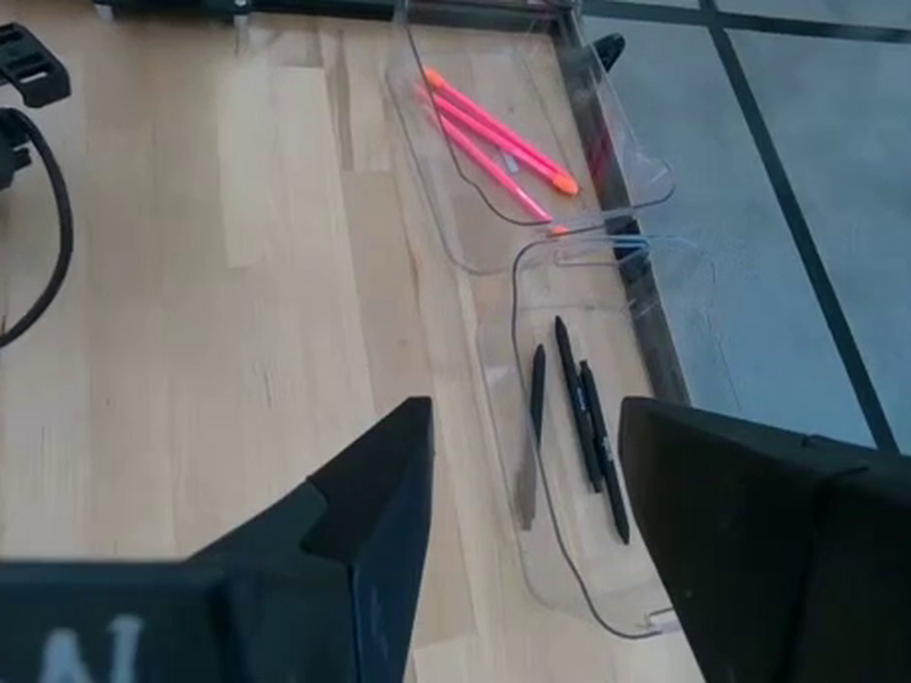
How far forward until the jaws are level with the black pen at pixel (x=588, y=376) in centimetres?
39.4
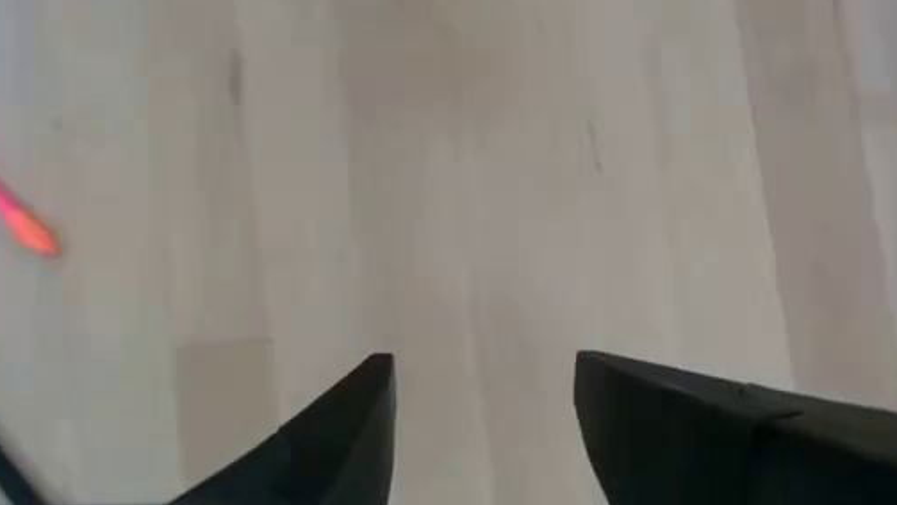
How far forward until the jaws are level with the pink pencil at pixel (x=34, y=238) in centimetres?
16.0
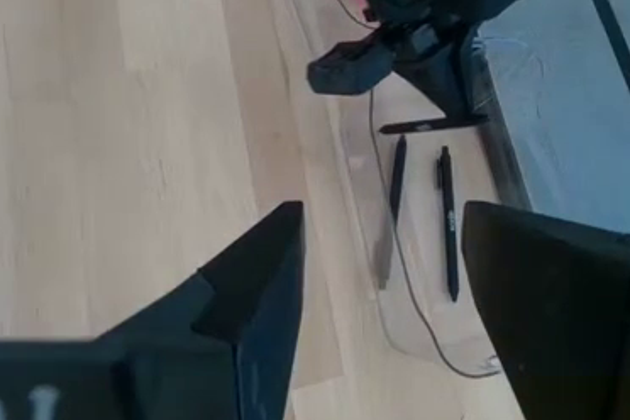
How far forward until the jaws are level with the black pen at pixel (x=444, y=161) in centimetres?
40.5
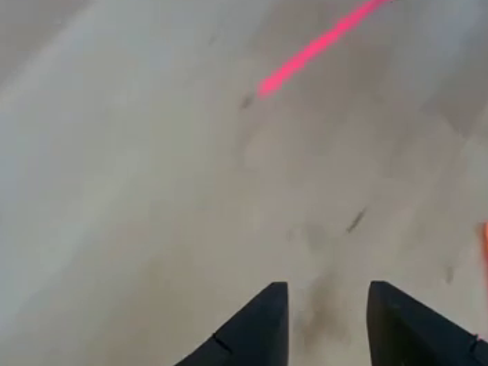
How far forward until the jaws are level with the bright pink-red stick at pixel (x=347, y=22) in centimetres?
30.4
